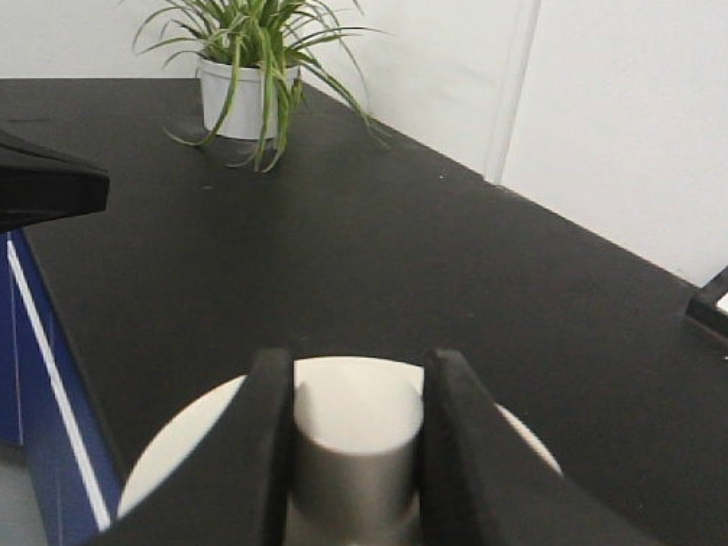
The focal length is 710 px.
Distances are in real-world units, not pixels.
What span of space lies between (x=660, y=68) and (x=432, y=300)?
44.8 centimetres

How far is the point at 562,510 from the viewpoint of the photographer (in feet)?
0.260

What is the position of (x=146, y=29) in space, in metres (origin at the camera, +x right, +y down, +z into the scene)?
(-0.459, -0.516, 1.489)

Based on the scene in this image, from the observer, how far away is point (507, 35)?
3.777 feet

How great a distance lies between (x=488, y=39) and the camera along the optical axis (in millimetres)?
1190

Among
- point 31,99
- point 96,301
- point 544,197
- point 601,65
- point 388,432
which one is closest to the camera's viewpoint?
point 388,432

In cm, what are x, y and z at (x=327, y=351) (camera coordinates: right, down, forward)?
(-3.4, 7.5, 69.3)

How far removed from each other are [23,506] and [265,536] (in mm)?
1606

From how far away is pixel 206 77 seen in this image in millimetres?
1207

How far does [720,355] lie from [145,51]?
1257 mm

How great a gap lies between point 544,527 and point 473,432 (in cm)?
1.7

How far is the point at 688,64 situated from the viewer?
0.897m

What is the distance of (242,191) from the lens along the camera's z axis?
3.363ft

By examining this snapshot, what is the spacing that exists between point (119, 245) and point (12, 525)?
2.895 feet

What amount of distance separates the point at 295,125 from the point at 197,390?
0.842m

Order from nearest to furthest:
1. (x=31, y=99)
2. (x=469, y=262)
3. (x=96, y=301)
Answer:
(x=96, y=301)
(x=469, y=262)
(x=31, y=99)

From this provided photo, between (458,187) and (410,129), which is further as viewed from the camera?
(410,129)

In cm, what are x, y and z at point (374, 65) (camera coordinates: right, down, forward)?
(2.2, -43.5, 147.9)

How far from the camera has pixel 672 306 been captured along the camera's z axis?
0.870m

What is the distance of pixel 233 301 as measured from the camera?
0.750 m

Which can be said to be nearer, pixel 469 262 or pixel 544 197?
pixel 469 262

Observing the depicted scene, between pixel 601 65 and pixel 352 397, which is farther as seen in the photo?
pixel 601 65

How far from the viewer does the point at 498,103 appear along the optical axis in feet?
3.903
